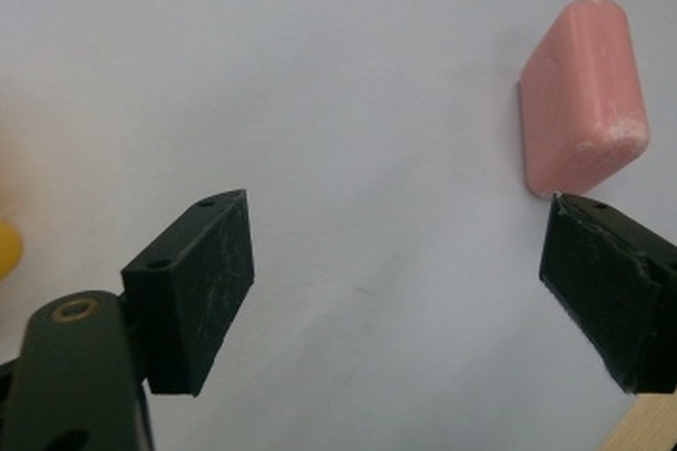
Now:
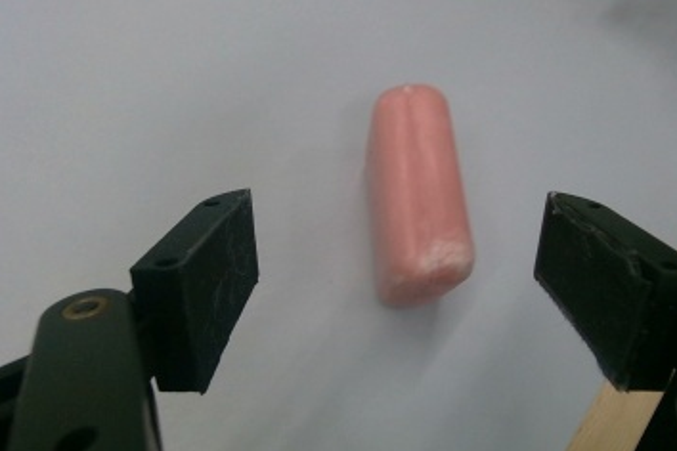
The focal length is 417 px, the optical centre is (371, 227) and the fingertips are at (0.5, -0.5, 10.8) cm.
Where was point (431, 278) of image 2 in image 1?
[616, 144]
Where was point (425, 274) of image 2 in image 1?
[612, 141]
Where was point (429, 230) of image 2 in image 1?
[616, 107]
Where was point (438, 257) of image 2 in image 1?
[625, 128]
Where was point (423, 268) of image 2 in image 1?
[610, 136]
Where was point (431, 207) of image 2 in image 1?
[617, 91]
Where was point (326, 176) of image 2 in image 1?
[482, 85]
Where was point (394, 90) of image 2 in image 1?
[582, 2]
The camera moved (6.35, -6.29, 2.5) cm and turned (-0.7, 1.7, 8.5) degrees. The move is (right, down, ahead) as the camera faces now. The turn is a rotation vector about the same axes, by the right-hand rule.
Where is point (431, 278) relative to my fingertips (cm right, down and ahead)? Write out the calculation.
Same point in image 1: (616, 144)
Lens distortion: small
Without the rotation = (616, 144) rotated by (0.7, -1.7, -8.5) degrees = (585, 106)
Parallax in y = 106 - 278 = -172 px
Pixels from centre = 106 - 227 = -121 px
Depth = (focal length * move down - pixels from centre * move ahead) / parallax = (417 * (-6.29) - (-121) * 2.5) / (-172) = (-2622.93 - (-302.5)) / (-172) = -2320.43 / (-172) = 13.5 cm
Right of the camera = (x - centre x) * depth / focal length = (431 - 371) * 13.5 / 417 = 1.9 cm
Down from the camera = (y - centre y) * depth / focal length = (278 - 227) * 13.5 / 417 = 1.7 cm
From the fingertips = (right, down, depth) - fingertips = (1.9, 1.7, 13.5) - (0.5, -0.5, 10.8) = (1.4, 2.2, 2.7) cm
Between the fingers? no
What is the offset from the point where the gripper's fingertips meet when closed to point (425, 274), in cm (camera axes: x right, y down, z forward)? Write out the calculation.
Same point in image 1: (612, 141)
Lens distortion: small
Without the rotation = (612, 141) rotated by (0.7, -1.7, -8.5) degrees = (581, 104)
Parallax in y = 104 - 274 = -170 px
Pixels from centre = 104 - 227 = -123 px
Depth = (focal length * move down - pixels from centre * move ahead) / parallax = (417 * (-6.29) - (-123) * 2.5) / (-170) = (-2622.93 - (-307.5)) / (-170) = -2315.43 / (-170) = 13.6 cm
Right of the camera = (x - centre x) * depth / focal length = (425 - 371) * 13.6 / 417 = 1.8 cm
Down from the camera = (y - centre y) * depth / focal length = (274 - 227) * 13.6 / 417 = 1.5 cm
From the fingertips = (right, down, depth) - fingertips = (1.8, 1.5, 13.6) - (0.5, -0.5, 10.8) = (1.3, 2.0, 2.8) cm
Between the fingers? no
